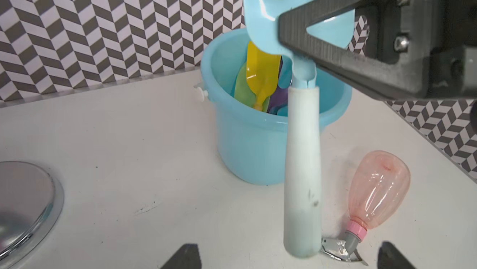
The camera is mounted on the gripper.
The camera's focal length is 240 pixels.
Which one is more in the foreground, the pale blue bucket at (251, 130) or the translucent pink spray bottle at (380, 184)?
the pale blue bucket

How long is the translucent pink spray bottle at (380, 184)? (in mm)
roughly 163 millimeters

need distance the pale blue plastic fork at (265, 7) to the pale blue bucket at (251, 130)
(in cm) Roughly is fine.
roughly 20 centimeters

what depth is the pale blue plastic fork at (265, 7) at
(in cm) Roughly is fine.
roughly 14 centimeters

